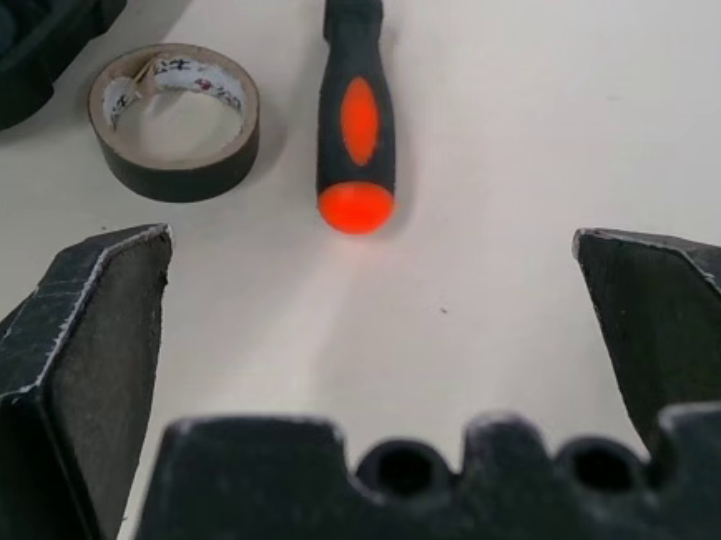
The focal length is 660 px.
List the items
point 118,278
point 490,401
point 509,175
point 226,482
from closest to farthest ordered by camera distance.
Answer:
point 226,482 → point 118,278 → point 490,401 → point 509,175

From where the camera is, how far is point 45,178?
0.19m

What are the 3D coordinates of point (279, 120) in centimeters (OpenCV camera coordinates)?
(-2.6, -4.9, 21.2)

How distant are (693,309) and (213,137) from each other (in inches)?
6.45

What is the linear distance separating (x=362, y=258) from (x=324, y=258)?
11 mm

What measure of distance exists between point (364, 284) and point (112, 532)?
128 millimetres

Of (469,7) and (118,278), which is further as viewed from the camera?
(469,7)

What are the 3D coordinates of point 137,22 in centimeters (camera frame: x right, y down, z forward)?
(-7.7, -8.6, 22.0)

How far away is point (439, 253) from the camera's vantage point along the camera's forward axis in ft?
0.66

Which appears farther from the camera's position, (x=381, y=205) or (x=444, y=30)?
(x=444, y=30)

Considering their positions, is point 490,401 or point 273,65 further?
point 273,65

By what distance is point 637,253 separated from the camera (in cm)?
8.7

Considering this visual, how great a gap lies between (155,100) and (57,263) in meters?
0.15

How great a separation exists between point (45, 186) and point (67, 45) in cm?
4.6

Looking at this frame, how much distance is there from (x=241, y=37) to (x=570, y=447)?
20.0 cm

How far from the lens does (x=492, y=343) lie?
18.9 cm

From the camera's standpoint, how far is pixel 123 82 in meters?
0.20

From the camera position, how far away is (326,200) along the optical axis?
19.2 centimetres

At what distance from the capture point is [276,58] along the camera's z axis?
22.1 centimetres

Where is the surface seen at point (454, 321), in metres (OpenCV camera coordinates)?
(0.027, 0.014, 0.191)

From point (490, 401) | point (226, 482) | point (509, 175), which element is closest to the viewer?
point (226, 482)

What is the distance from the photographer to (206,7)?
225 mm

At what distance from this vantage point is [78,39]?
203 millimetres
